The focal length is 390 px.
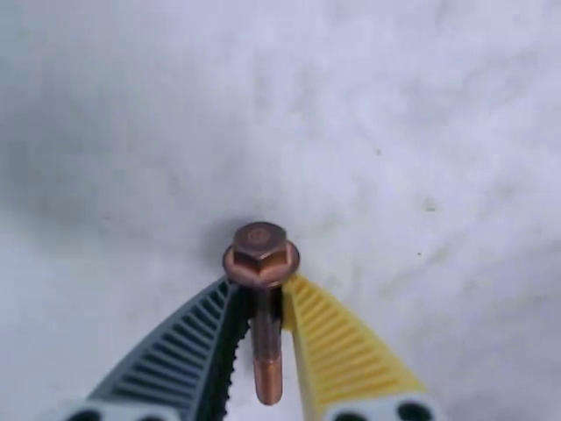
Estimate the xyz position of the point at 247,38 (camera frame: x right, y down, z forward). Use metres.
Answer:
(-0.009, -0.044, 0.101)

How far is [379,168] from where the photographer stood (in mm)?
114

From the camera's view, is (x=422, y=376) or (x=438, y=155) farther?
(x=422, y=376)

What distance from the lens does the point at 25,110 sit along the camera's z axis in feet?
0.362

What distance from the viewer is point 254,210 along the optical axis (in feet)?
0.396

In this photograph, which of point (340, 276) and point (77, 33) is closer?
point (77, 33)

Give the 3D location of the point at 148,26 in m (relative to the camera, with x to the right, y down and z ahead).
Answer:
(-0.034, -0.046, 0.100)

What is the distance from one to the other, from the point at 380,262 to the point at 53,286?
111mm

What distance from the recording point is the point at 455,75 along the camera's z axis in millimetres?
103

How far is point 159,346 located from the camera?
0.089 metres

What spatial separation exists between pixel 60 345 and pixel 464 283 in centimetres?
14.5

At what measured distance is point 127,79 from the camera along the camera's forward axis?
0.347 feet

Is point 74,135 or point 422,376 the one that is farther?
point 422,376

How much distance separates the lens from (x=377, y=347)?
3.52 inches

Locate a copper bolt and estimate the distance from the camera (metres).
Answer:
[260,255], 0.103 metres

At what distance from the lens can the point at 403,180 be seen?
0.379 feet

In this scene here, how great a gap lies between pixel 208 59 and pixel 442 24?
59 millimetres

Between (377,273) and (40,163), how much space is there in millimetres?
108
